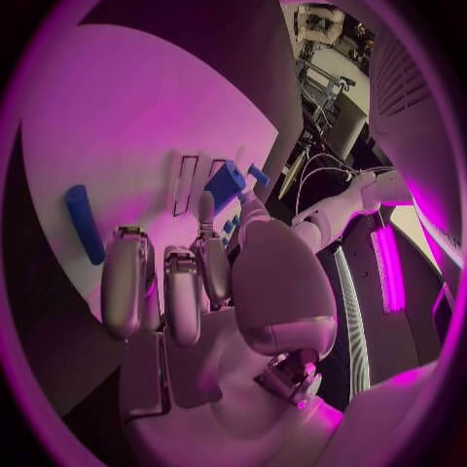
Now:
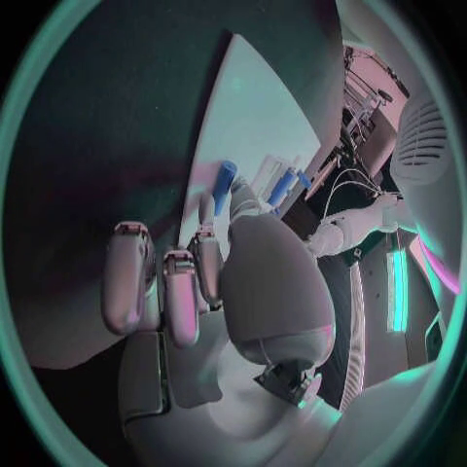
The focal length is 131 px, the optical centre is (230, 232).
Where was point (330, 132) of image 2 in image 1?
[288, 116]
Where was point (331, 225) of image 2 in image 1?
[304, 222]
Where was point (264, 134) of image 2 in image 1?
[140, 122]
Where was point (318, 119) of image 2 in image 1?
[261, 91]
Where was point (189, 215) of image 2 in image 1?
[73, 267]
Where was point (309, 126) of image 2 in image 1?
[247, 101]
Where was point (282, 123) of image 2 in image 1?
[178, 95]
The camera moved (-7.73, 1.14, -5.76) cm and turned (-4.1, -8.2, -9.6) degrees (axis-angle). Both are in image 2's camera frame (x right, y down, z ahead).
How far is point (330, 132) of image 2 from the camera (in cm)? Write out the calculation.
Same point in image 1: (288, 116)
Lens distortion: too large to triangulate
Depth by eye ≈ 29.4 cm
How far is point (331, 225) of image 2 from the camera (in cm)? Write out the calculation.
Same point in image 1: (304, 222)
Lens distortion: too large to triangulate
Depth by eye ≈ 37.3 cm
